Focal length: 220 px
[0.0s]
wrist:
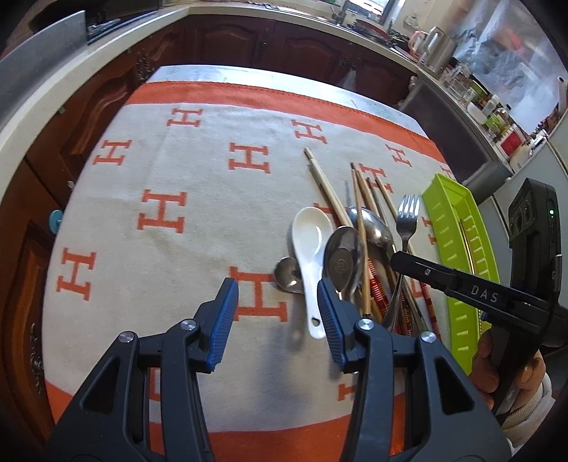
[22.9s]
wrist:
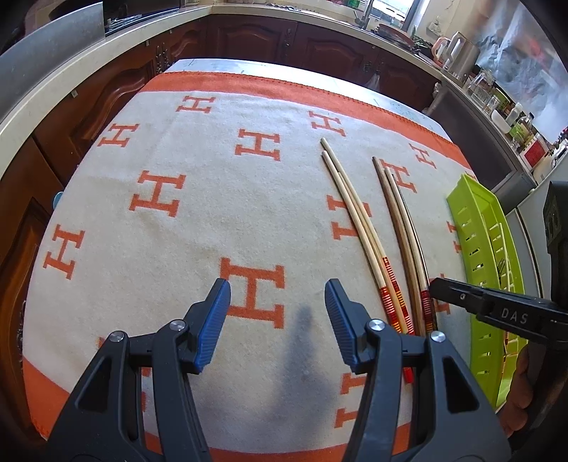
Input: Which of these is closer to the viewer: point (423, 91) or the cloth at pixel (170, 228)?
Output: Closer: the cloth at pixel (170, 228)
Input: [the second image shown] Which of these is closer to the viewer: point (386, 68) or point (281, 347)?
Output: Looks like point (281, 347).
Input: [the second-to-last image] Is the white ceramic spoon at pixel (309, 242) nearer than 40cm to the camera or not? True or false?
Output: True
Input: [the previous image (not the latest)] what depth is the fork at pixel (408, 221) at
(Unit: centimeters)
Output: Its depth is about 17.9cm.
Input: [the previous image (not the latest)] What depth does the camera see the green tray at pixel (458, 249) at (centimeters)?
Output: It's about 20.7cm away.
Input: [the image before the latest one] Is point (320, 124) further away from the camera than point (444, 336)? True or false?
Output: True
